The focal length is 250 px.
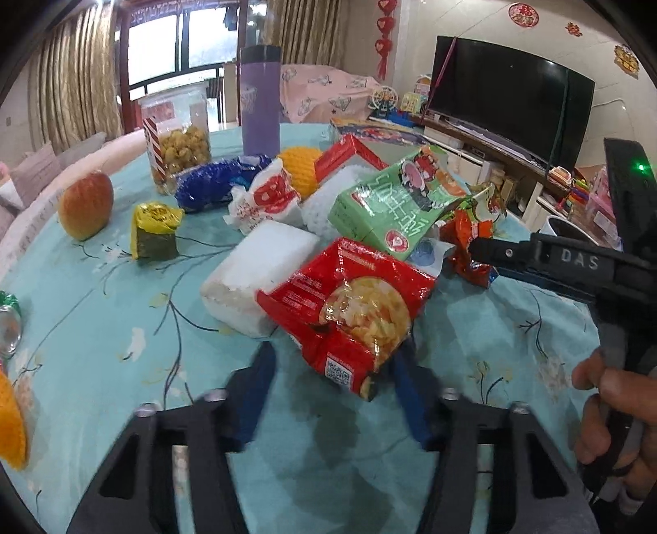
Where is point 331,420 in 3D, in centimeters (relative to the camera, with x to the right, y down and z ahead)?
(-0.1, 7.3, 12.0)

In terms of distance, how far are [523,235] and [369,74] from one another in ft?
7.714

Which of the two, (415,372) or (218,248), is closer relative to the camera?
(415,372)

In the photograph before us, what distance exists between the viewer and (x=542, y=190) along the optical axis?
3.175 ft

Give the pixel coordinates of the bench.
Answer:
(103, 329)

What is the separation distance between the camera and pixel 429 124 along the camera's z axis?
4.171 ft

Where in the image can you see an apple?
(86, 206)

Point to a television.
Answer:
[509,111]

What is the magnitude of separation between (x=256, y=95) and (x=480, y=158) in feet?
4.674

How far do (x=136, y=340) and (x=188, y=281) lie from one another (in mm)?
66

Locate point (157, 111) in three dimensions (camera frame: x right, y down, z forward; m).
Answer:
(-0.209, -0.203, 0.194)

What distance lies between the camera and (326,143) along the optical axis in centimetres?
48.4

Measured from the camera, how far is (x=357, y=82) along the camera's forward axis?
165.4cm

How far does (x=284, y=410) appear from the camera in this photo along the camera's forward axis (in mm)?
122

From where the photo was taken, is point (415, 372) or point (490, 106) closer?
point (415, 372)

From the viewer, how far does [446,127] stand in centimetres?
119.2

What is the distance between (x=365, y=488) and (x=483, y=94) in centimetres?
184.2

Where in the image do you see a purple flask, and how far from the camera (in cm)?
(261, 101), 25.9 cm

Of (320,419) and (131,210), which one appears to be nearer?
(320,419)

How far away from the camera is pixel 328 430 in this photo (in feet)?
0.382

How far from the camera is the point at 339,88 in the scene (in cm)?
165.4
